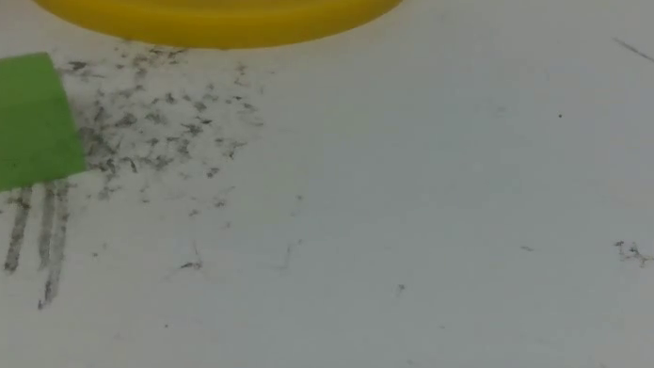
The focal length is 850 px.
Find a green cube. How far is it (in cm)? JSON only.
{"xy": [16, 121], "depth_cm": 26.4}
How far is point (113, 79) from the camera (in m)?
0.32
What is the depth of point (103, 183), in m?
0.28
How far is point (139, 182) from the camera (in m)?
0.29
